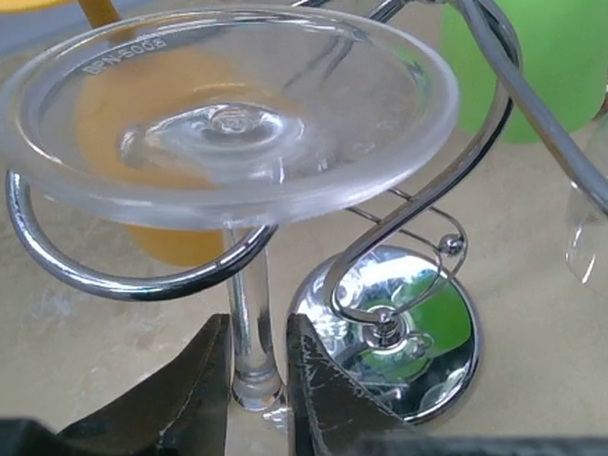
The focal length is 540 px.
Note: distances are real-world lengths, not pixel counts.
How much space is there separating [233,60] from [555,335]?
0.35 meters

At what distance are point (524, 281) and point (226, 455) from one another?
261 mm

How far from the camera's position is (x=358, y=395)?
0.09 meters

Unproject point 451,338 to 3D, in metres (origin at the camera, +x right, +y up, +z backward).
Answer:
(0.107, -0.080, -0.391)

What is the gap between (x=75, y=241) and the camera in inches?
18.87

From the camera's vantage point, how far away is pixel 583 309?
1.353 ft

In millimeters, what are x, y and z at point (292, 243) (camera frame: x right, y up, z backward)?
(-10, -14, -460)

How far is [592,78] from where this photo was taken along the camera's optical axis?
0.26 metres

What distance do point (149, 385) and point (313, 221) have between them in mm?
380

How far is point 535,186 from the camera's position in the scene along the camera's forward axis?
0.47 metres

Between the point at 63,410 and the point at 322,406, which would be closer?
the point at 322,406

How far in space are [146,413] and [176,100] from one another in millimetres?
83

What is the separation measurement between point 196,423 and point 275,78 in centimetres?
9.5

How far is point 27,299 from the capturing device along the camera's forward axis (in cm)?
45.3

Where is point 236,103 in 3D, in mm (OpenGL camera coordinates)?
(-17, 32, -138)

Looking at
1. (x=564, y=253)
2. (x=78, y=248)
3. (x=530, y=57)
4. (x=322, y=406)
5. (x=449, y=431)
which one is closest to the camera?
(x=449, y=431)

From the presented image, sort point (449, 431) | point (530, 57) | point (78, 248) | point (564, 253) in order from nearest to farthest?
point (449, 431), point (530, 57), point (564, 253), point (78, 248)

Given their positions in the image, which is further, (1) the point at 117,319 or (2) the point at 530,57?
(1) the point at 117,319

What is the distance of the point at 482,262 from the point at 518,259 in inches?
1.14

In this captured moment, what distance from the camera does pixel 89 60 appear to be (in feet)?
0.44

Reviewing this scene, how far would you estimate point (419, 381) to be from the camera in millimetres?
374

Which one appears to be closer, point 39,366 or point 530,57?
point 530,57

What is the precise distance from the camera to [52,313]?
0.45 m
